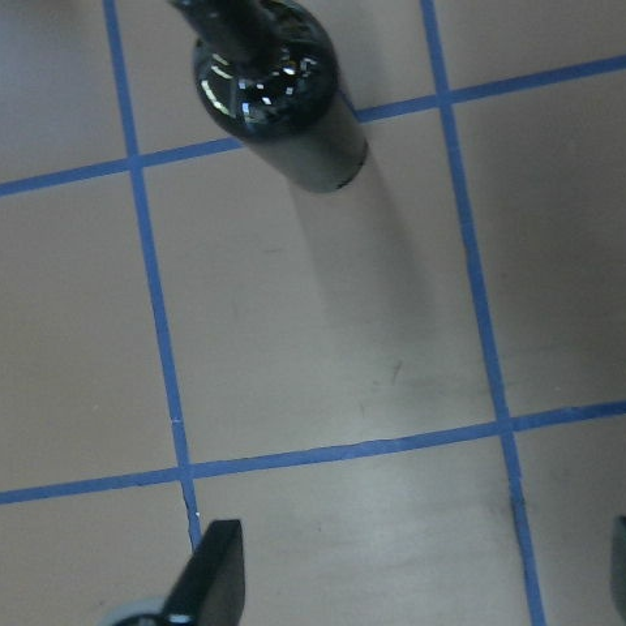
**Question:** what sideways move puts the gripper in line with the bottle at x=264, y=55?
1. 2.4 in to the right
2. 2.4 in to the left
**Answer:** 2.

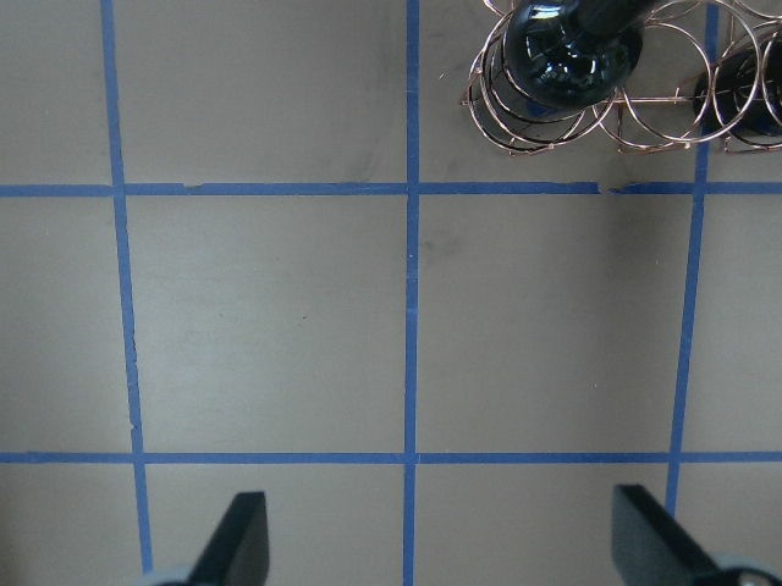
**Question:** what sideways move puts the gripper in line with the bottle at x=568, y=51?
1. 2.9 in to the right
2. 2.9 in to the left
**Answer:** 1.

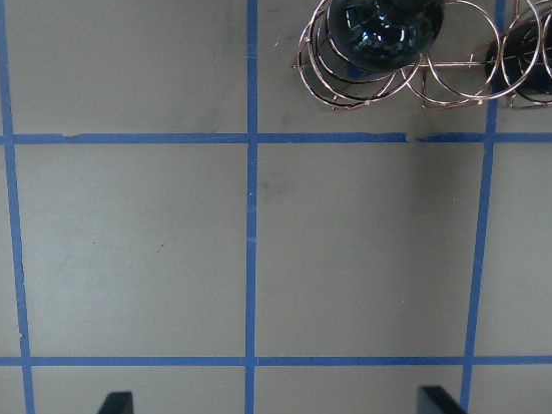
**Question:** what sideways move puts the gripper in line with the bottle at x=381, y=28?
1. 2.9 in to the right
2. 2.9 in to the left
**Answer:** 1.

